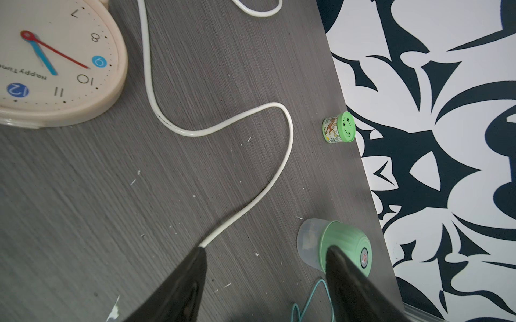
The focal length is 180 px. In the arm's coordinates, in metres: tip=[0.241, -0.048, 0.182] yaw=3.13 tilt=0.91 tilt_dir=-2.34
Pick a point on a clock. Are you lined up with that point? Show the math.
Clock: at (63, 52)
Spot straight below the gripper: (262, 256)
Gap right in the picture ≈ -0.100 m
Gap up in the picture ≈ 0.136 m
Picture right, in the arm's axes = (cos(yaw), sin(yaw)) = (cos(3.13), sin(3.13)) = (-1.000, 0.012)
Picture up, in the arm's axes = (-sin(yaw), cos(yaw)) = (-0.012, -1.000)
Move = gap right × picture right + gap up × picture up = -0.100 × (-1.000, 0.012) + 0.136 × (-0.012, -1.000) = (0.098, -0.137) m
Target = tip + move = (0.241, -0.048) + (0.098, -0.137) = (0.339, -0.185) m
Length of the move = √(0.098² + (-0.137)²) = 0.168 m
Lined up (within 0.02 m)? 0.168 ≥ 0.02, so no
